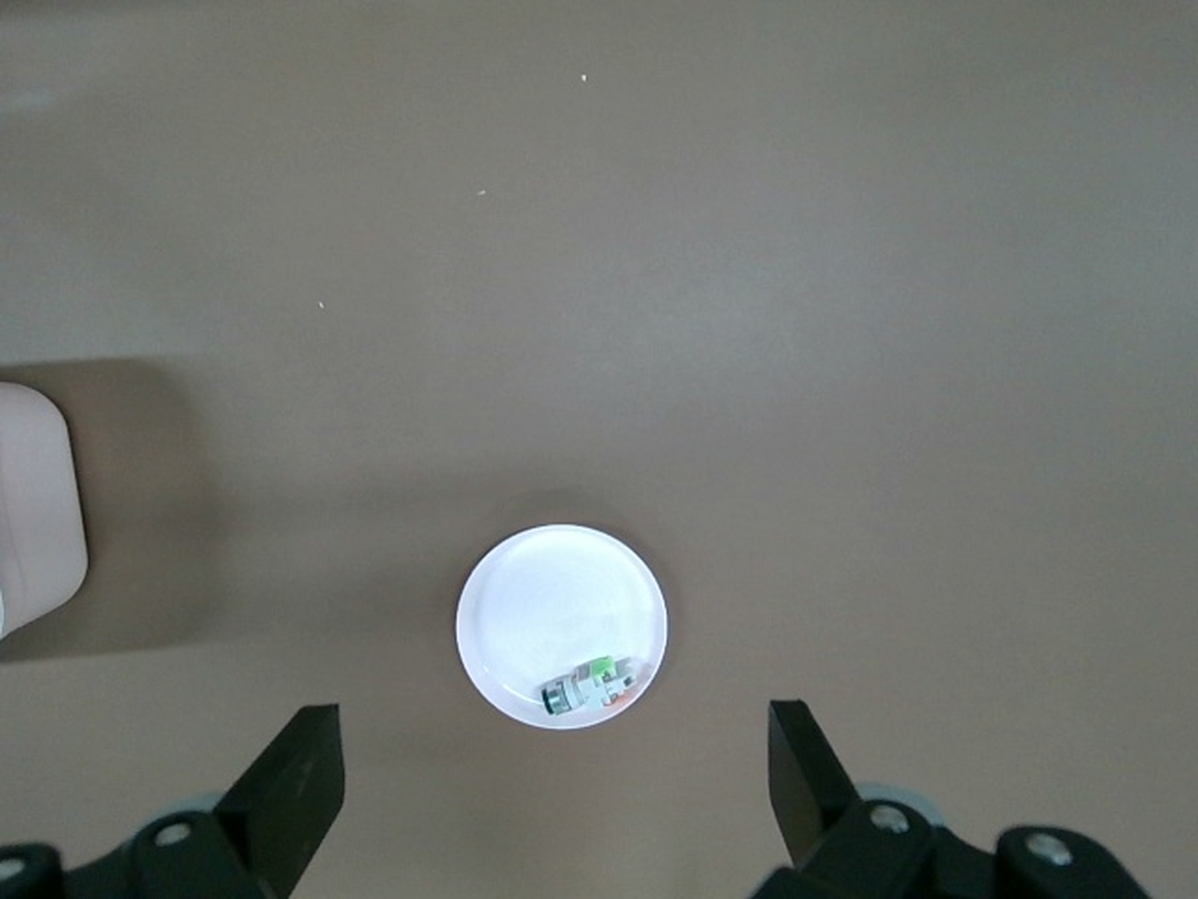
[request] Any idea how wide the pink plate is? In centimeters, please. Answer in JSON.
[reply] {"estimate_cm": 18.6}
[request] Report the depth value at the pink plate. In centimeters, please. Answer in JSON.
[reply] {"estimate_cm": 64.3}
